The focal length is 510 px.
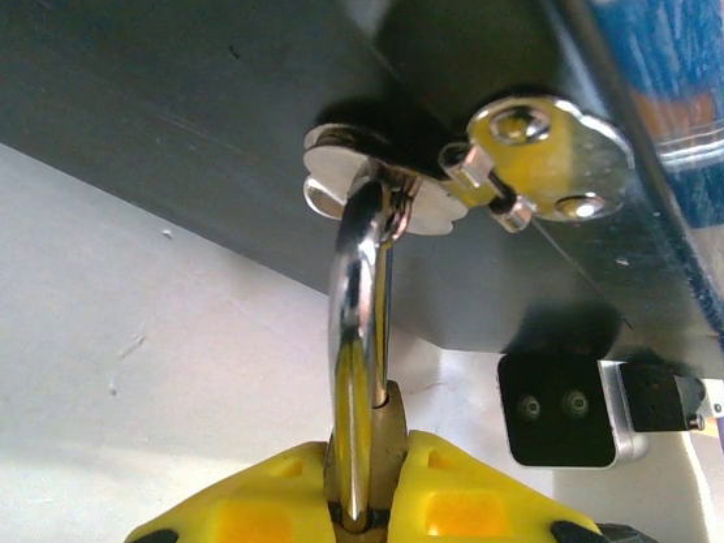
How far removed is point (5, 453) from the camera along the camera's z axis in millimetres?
96

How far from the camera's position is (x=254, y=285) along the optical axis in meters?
0.14

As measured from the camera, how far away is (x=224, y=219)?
0.343 ft

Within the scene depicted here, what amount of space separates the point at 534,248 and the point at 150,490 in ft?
0.33

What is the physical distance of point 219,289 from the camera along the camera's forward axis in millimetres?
129

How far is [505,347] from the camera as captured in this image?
0.562ft

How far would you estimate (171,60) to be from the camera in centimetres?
5.8

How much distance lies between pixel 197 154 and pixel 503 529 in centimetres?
6.8

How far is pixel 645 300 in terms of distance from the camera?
10.2 centimetres

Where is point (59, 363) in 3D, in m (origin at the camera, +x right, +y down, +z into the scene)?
(-0.062, 0.019, 0.102)

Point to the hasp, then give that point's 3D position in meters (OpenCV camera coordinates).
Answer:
[367,176], at (0.001, -0.012, 0.067)

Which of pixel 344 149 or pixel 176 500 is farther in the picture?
pixel 176 500

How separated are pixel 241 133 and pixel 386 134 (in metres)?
0.02

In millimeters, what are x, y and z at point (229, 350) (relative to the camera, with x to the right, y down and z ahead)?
(-34, 21, 133)

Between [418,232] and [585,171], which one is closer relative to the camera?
[585,171]

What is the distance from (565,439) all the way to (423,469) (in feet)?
0.37

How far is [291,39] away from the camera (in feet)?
0.17
